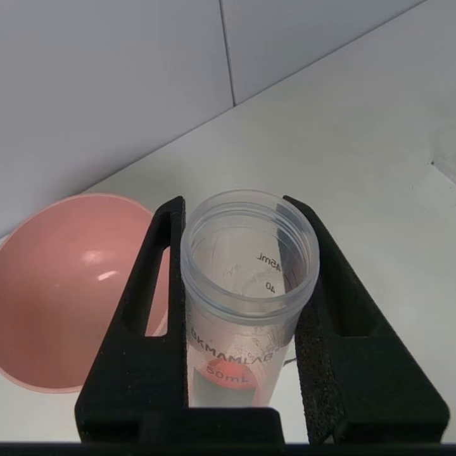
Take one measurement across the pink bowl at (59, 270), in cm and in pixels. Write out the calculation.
Physical span: about 14.4 cm
Opposite edges: (12, 381), (91, 194)
Span in the image = sqrt((91 - 12)^2 + (381 - 194)^2) = 203 px
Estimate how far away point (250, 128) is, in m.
0.43
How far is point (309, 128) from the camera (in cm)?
41.6
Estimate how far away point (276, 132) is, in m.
0.42
